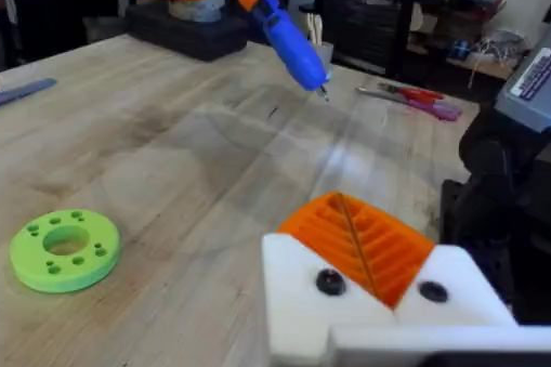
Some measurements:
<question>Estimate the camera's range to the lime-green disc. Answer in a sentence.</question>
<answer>The camera is 36.2 cm from the lime-green disc.</answer>
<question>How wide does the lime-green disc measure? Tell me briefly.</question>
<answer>8.9 cm or so.</answer>
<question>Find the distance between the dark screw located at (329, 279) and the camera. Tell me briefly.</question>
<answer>Close to 11.1 cm.</answer>
